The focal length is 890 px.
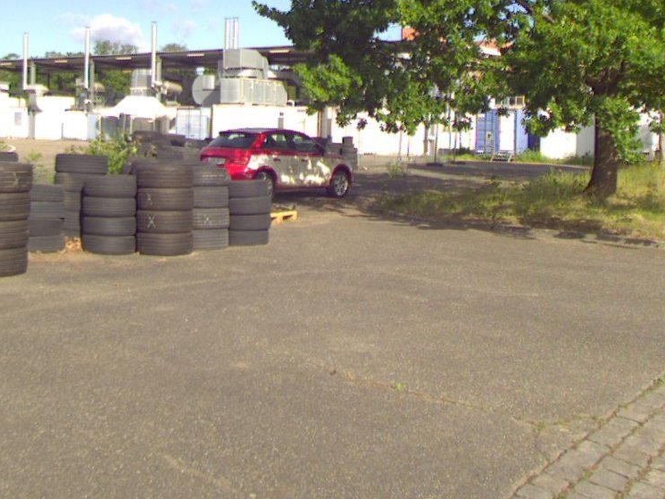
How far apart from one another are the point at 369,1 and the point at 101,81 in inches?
2449

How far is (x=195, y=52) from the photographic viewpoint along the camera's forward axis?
64427 millimetres

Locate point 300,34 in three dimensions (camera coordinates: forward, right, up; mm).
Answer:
(14791, -539, 3507)

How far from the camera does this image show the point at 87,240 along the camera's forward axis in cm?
1007

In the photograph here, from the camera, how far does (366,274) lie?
9.04 meters

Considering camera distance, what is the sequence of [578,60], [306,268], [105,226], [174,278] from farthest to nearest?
[578,60]
[105,226]
[306,268]
[174,278]

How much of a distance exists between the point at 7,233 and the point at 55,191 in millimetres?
2078

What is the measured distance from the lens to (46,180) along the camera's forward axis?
33.7 feet

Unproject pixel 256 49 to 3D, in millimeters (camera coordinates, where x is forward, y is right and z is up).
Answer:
(59887, -5250, 13183)

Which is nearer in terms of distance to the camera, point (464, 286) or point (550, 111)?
point (464, 286)

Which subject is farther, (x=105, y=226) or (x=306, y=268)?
(x=105, y=226)

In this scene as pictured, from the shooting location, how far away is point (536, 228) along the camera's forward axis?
14.2 m

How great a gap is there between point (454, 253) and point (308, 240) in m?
1.92

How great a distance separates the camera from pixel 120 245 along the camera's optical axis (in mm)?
10008

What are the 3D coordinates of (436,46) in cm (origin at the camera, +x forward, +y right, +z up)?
(1586, 185, 349)

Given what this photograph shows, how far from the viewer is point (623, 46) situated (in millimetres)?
11222

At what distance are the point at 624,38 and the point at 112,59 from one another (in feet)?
226

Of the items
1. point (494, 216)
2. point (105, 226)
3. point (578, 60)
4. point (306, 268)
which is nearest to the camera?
point (306, 268)

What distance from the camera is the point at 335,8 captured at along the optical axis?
1586cm

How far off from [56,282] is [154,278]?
35.9 inches

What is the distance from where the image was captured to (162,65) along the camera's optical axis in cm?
7216

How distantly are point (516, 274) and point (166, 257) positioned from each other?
3.74 metres

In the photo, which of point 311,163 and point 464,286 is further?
point 311,163
